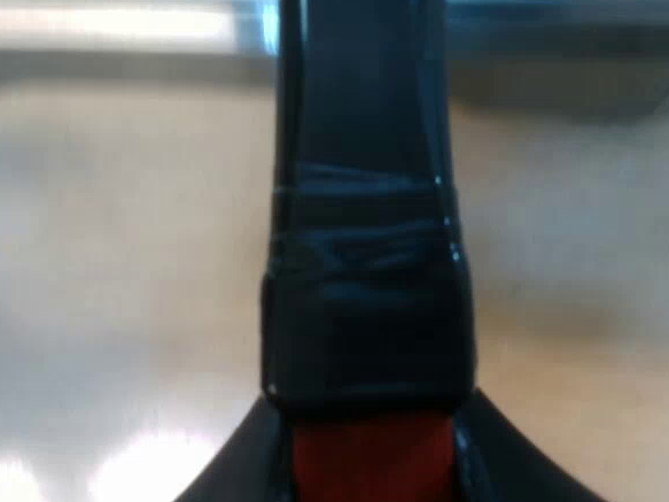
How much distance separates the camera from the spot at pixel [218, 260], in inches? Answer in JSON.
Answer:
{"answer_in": 9.7}
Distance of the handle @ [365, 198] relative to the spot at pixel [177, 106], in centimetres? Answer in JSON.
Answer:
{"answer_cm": 17.8}
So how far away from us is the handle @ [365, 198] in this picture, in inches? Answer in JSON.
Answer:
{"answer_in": 3.5}
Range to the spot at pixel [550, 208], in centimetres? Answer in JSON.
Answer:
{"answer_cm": 24.7}
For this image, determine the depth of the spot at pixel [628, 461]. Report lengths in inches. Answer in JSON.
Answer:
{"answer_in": 9.6}
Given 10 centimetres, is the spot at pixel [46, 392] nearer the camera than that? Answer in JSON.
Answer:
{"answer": false}
